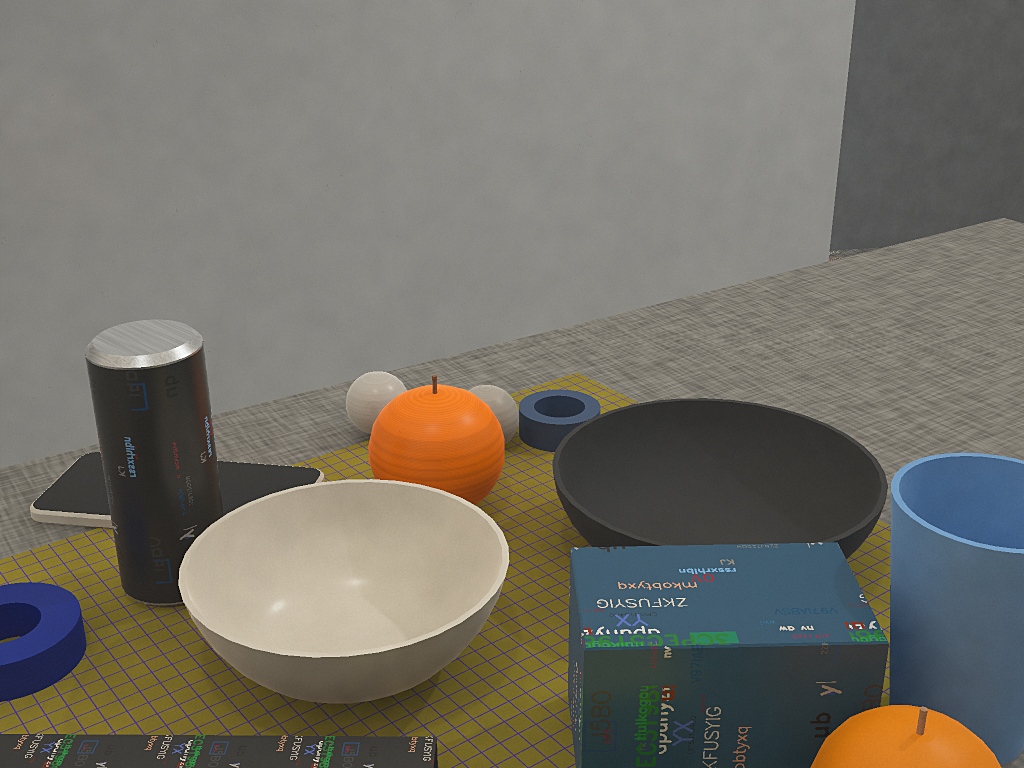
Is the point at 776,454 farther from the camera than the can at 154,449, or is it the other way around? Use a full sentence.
As for the point at 776,454 and the can at 154,449, the farther away is the point at 776,454.
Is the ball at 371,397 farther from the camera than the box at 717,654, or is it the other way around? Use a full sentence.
As for the ball at 371,397 and the box at 717,654, the farther away is the ball.
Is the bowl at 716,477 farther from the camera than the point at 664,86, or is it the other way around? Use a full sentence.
As for the bowl at 716,477 and the point at 664,86, the farther away is the point at 664,86.
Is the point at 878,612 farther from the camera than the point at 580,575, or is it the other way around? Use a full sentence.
As for the point at 878,612 and the point at 580,575, the farther away is the point at 878,612.
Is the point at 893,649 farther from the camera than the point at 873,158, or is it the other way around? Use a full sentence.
As for the point at 893,649 and the point at 873,158, the farther away is the point at 873,158.
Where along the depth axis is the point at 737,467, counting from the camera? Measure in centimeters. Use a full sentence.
The point at 737,467 has a depth from the camera of 69.9 cm.
